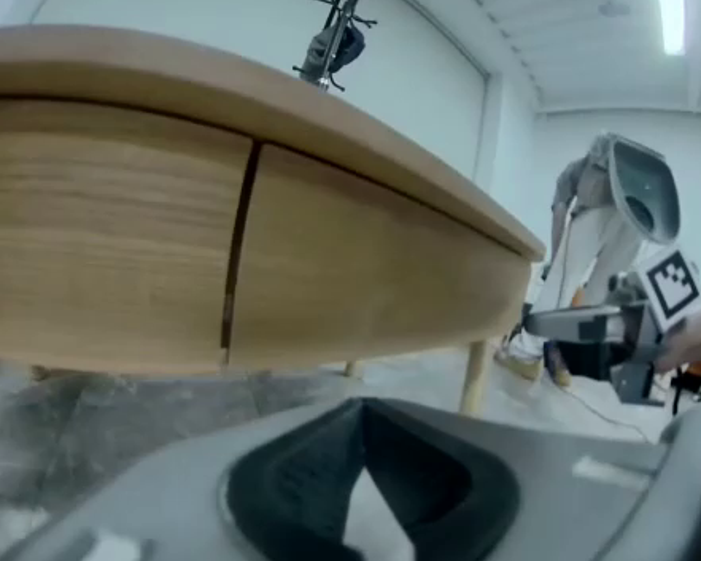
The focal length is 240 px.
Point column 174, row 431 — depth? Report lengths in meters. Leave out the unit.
0.352
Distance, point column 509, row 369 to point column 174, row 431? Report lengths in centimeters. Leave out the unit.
124.0
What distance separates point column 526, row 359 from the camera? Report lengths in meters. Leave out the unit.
0.923
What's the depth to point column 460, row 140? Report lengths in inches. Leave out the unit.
74.6
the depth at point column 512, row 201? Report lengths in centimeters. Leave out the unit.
225.5
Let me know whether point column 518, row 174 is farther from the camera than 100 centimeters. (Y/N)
Y
